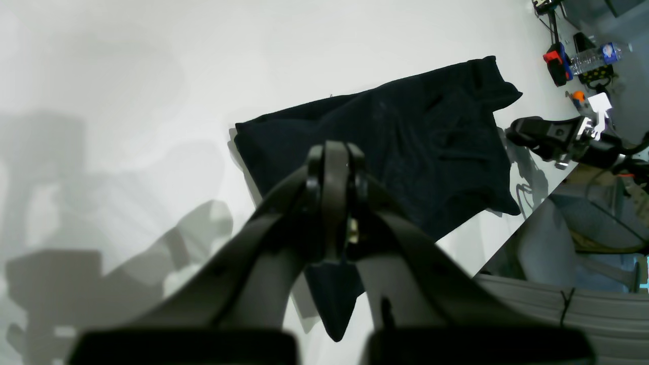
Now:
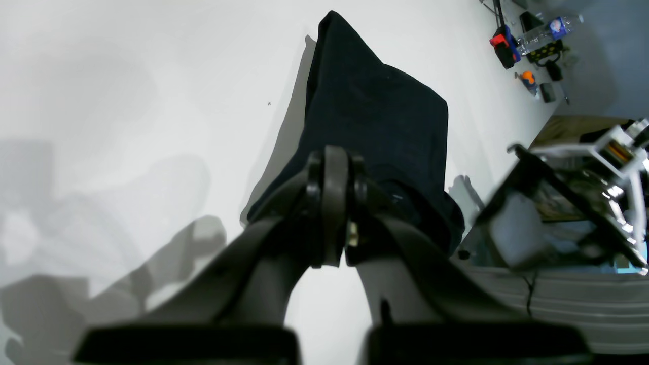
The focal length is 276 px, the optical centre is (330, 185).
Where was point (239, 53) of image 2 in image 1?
[314, 46]
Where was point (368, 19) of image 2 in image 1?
[428, 24]
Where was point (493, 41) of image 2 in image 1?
[546, 57]
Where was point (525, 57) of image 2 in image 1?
[577, 76]
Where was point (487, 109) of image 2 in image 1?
hidden
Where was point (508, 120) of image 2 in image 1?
hidden
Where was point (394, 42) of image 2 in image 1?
[450, 49]
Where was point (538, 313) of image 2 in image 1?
[577, 326]
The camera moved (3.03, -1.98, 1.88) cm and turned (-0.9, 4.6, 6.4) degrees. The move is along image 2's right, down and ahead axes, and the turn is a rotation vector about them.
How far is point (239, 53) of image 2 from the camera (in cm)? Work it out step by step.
Same point in image 1: (314, 46)
Lens distortion: small
Without the rotation = (314, 46) rotated by (0.9, -4.6, -6.4) degrees = (275, 43)
Parallax in x = 275 − 239 = 36 px
Pixels from centre = 275 − 330 = -55 px
Depth = (focal length × move right − pixels from centre × move ahead) ÷ parallax = (276 × 3.03 − (-55) × 1.88) ÷ 36 = (836.28 − (-103.4)) ÷ 36 = 939.68 ÷ 36 = 26.1 cm
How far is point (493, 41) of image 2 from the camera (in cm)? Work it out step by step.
Same point in image 1: (546, 57)
Lens distortion: small
Without the rotation = (546, 57) rotated by (0.9, -4.6, -6.4) degrees = (499, 38)
Parallax in x = 499 − 493 = 6 px, too small to triangulate
Depth ≈ 69.8 cm
